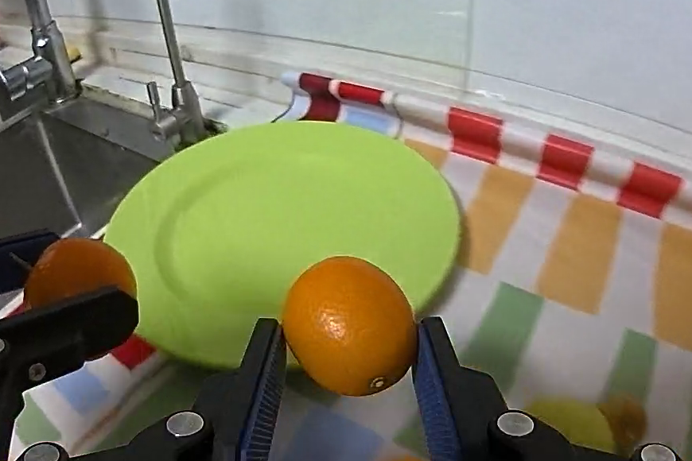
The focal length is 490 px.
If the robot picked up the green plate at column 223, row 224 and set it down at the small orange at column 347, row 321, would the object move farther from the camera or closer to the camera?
closer
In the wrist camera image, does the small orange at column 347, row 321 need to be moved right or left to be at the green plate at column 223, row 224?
left
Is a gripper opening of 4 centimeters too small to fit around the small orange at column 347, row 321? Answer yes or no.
no
